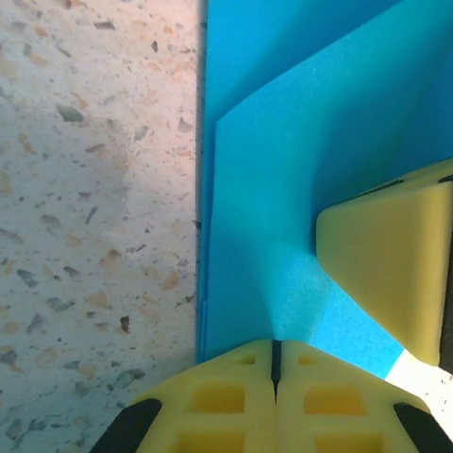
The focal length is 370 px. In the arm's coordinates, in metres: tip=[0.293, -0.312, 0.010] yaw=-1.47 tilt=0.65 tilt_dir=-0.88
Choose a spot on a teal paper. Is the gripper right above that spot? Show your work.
Teal paper: at (333, 96)
Where the gripper would land: (270, 356)
Gap right in the image ~ 0.024 m
Gap up in the image ~ 0.068 m
Image right, in the arm's axes = (cos(yaw), sin(yaw)) = (cos(-1.47), sin(-1.47)) = (0.101, -0.995)
Image up, in the arm's axes = (-sin(yaw), cos(yaw)) = (0.995, 0.101)
Move = gap right * image right + gap up * image up = 0.024 * (0.101, -0.995) + 0.068 * (0.995, 0.101) = (0.070, -0.017) m
Goal = tip + move = (0.293, -0.312) + (0.070, -0.017) = (0.363, -0.329) m
Distance to move = sqrt(0.070**2 + (-0.017)**2) = 0.072 m
Lined up (within 0.02 m)? 0.072 >= 0.02, so no
